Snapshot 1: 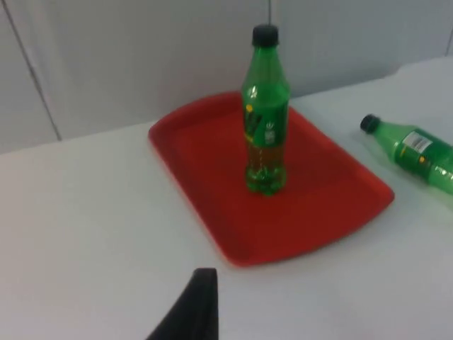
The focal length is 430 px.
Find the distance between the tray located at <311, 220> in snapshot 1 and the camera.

582 mm

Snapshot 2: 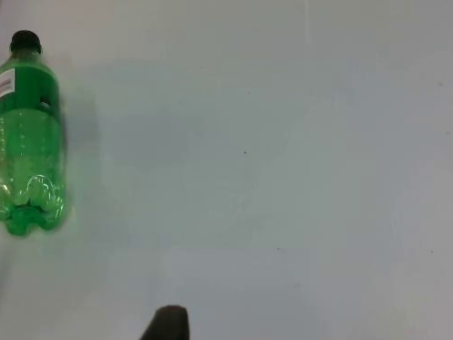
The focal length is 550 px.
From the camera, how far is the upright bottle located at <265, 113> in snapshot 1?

520 mm

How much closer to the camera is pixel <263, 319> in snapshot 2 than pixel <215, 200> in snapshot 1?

203 mm

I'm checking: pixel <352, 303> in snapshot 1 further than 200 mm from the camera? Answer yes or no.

Yes

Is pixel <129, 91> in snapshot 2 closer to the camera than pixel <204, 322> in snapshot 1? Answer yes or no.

No

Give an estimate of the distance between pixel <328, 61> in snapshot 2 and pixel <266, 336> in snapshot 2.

340 mm

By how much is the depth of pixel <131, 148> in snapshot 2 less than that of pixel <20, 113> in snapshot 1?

170 mm

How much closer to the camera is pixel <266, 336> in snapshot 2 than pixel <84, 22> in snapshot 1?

239 mm

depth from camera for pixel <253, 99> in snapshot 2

583 mm

